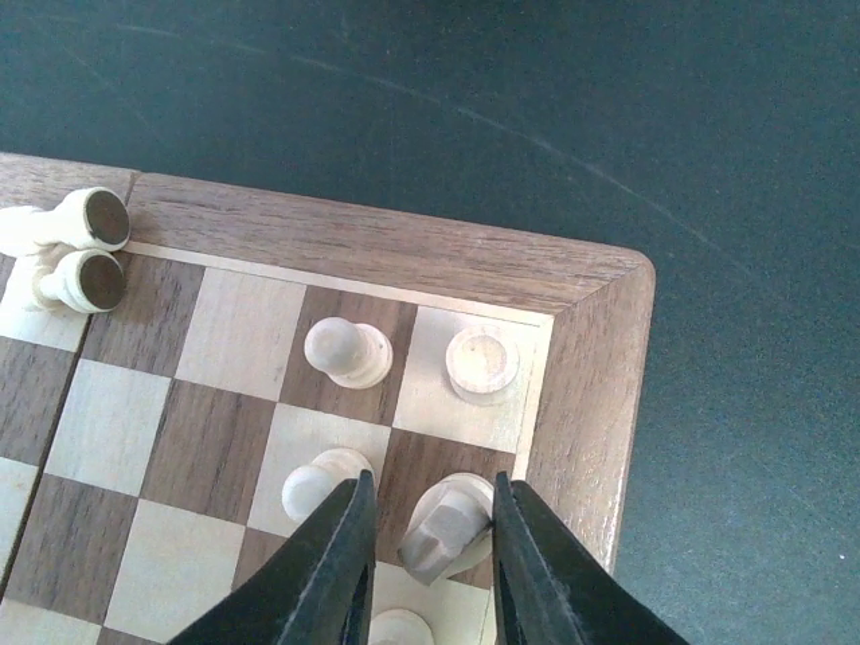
Gripper needs to go left or right to reach the board at (180, 399)?
Left
Tell me how much farther the gripper must advance to line up with the board at (180, 399). A rough figure will do.
4cm
